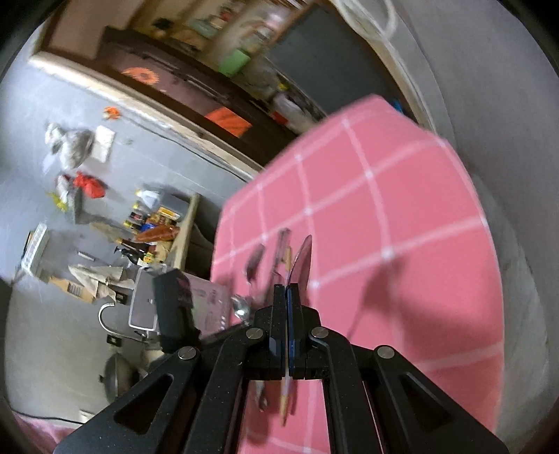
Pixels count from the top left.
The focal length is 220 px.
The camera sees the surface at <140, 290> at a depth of 322 millimeters.
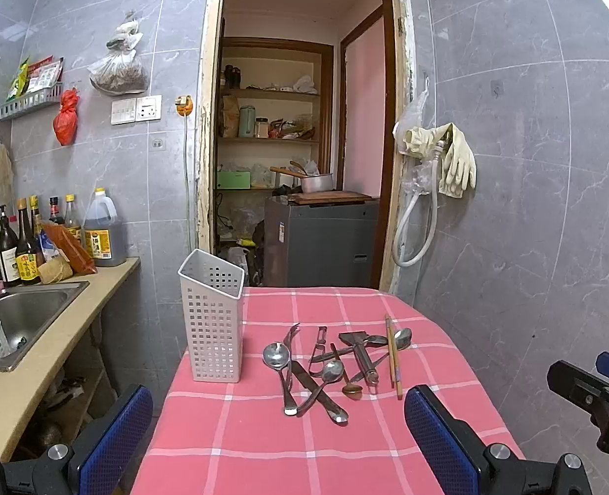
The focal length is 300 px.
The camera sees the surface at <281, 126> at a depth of 2191 millimeters.
